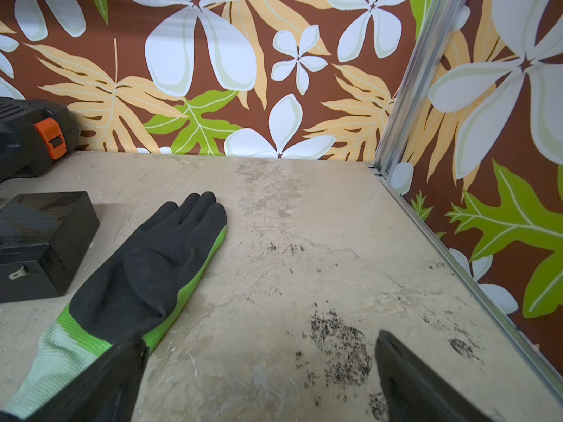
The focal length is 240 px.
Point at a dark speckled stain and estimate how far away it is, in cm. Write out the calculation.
Pixel: (338, 339)
Edge pixels: (324, 352), (365, 339)
Size in the image = √((365 − 324)² + (352 − 339)²) = 43 px
Actual size ≈ 3.8 cm
Distance = focal length × actual size ÷ size in the image = 240 × 3.8 ÷ 43 = 21.2 cm
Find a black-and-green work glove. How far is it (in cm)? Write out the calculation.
Pixel: (136, 292)
Edge pixels: (80, 287), (154, 348)
Size in the image = √((154 − 80)² + (348 − 287)²) = 96 px
Actual size ≈ 8.2 cm
Distance = focal length × actual size ÷ size in the image = 240 × 8.2 ÷ 96 = 20.5 cm
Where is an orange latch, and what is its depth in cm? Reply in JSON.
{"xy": [47, 126], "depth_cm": 36.6}
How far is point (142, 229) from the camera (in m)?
0.266
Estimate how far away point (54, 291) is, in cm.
20.9
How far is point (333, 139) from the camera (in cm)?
49.2
